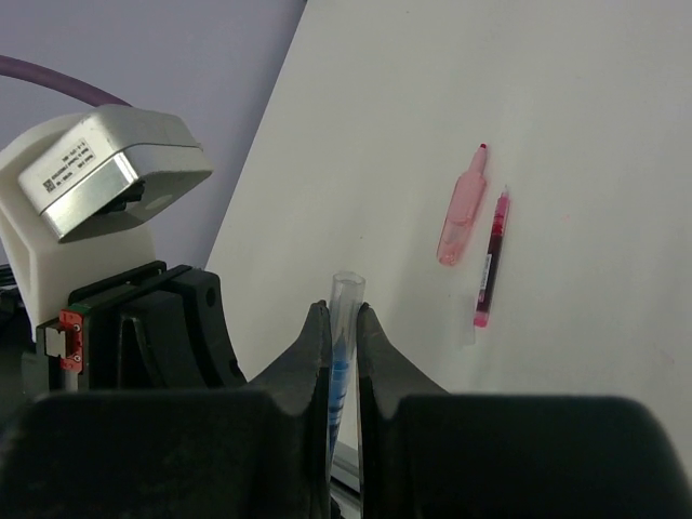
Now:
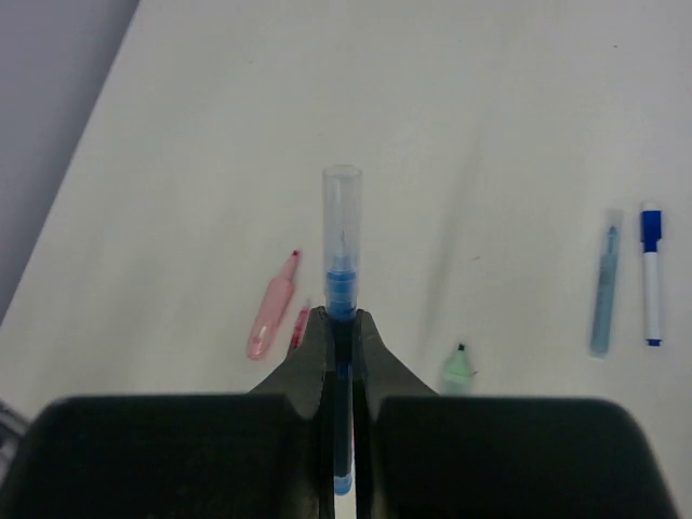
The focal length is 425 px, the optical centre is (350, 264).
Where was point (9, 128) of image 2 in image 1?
[202, 129]
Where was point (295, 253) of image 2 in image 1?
[483, 146]
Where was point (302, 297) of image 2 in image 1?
[499, 185]
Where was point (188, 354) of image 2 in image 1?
[370, 280]
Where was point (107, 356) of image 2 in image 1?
[286, 305]
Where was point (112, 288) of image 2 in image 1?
[288, 242]
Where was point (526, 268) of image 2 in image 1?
out of view
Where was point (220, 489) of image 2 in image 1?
on the gripper
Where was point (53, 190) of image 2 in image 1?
[233, 186]
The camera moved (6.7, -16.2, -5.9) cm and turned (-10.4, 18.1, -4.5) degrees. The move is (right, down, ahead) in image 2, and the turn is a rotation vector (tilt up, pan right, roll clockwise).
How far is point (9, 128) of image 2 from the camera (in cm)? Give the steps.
In image 1: (202, 129)
Lens distortion: small
Without the rotation = (202, 129) rotated by (10.4, -18.1, 4.5) degrees = (21, -21)
Disparity in y = -21 - 128 = -149 px
Pixels from centre = -21 - 264 = -285 px
Depth = (focal length · move down - pixels from centre · move ahead) / disparity = (425 · (-16.2) - (-285) · (-5.9)) / (-149) = (-6885 - 1681.5) / (-149) = -8566.5 / (-149) = 57.5 cm
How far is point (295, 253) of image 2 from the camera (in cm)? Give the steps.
In image 1: (483, 146)
Lens distortion: small
Without the rotation = (483, 146) rotated by (10.4, -18.1, 4.5) degrees = (360, 72)
Disparity in y = 72 - 253 = -181 px
Pixels from centre = 72 - 264 = -192 px
Depth = (focal length · move down - pixels from centre · move ahead) / disparity = (425 · (-16.2) - (-192) · (-5.9)) / (-181) = (-6885 - 1132.8) / (-181) = -8017.8 / (-181) = 44.3 cm
